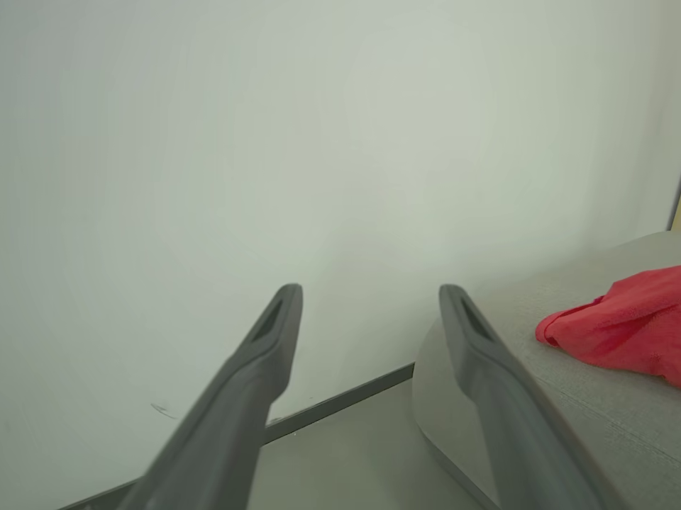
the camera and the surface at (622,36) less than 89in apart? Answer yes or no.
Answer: yes
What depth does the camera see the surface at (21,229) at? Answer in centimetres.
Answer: About 50.6cm.
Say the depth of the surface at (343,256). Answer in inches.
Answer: 29.8in or so.
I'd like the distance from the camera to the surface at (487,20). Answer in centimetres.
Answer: 73.9cm from the camera.
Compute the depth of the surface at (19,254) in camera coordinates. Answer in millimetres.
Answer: It's about 512mm away.
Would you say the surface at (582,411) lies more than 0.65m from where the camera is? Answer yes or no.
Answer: no
